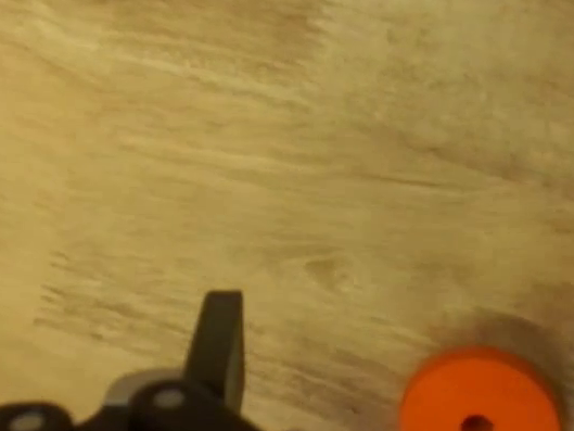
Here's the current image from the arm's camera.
Input: Camera distance of point (340,203)? No need to be exact.
Output: About 0.19 m from the camera.
Input: How far is point (18,295) from me, looking through this camera? No need to be exact.
Output: It's 0.21 m away.
Input: What depth would a depth sensor at the camera report for point (333,40)? No need to be exact.
Output: Close to 0.18 m.
Input: Using depth, how far is point (352,417) from point (18,295)? No need to be exact.
Output: Approximately 0.09 m.
